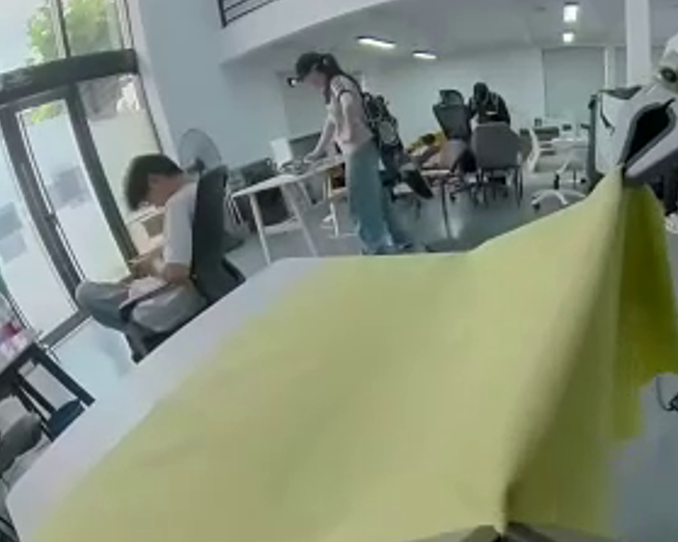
| camera depth of point (399, 297) (metres) | 0.55 |
| camera depth of point (387, 239) (metres) | 2.69 |
| camera depth of point (173, 285) (metres) | 1.42 |
| camera depth of point (253, 470) (metres) | 0.31 |
| camera depth of point (171, 190) (metres) | 1.57 |
| camera depth of point (275, 253) (metres) | 3.85 |
